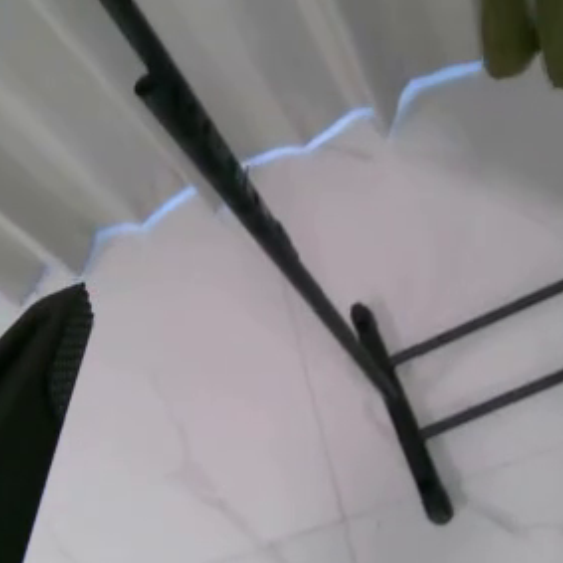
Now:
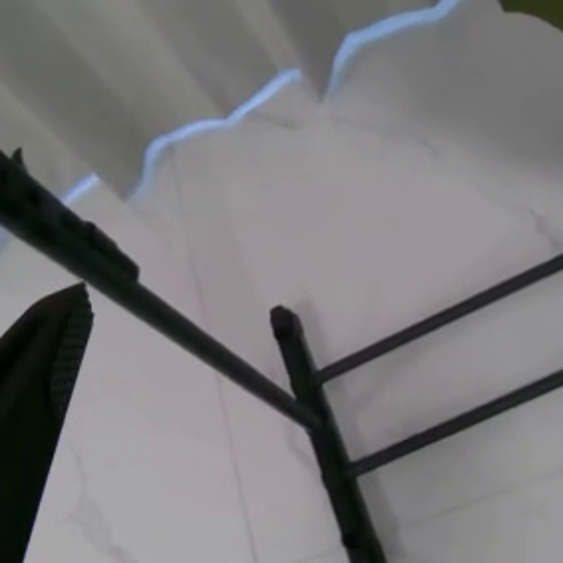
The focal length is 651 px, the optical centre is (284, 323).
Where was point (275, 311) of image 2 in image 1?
[355, 307]
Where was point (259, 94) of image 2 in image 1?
[333, 127]
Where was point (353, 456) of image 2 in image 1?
[421, 423]
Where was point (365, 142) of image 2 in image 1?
[427, 170]
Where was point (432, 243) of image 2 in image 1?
[486, 254]
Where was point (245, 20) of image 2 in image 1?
[329, 67]
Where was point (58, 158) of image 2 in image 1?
[159, 172]
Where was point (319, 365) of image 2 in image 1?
[392, 351]
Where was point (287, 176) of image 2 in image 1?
[359, 196]
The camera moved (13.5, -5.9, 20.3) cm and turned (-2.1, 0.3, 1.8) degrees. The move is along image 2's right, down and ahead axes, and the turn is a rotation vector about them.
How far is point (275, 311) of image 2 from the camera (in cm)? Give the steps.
Same point in image 1: (355, 307)
Lens distortion: small
With the camera's turn undone = (355, 307) rotated by (2.1, -0.3, -1.8) degrees = (351, 281)
Shift in x = 351 - 275 = 76 px
Pixels from centre = 351 - 284 = 67 px
Depth = (focal length * move right - pixels from centre * move ahead) / shift = (651 * 13.5 - 67 * 20.3) / 76 = (8788.5 - 1360.1) / 76 = 7428.4 / 76 = 97.7 cm
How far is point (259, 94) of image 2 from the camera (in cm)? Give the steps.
Same point in image 1: (333, 127)
Lens distortion: small
With the camera's turn undone = (333, 127) rotated by (2.1, -0.3, -1.8) degrees = (324, 99)
Shift in x = 324 - 259 = 65 px
Pixels from centre = 324 - 284 = 40 px
Depth = (focal length * move right - pixels from centre * move ahead) / shift = (651 * 13.5 - 40 * 20.3) / 65 = (8788.5 - 812) / 65 = 7976.5 / 65 = 122.7 cm
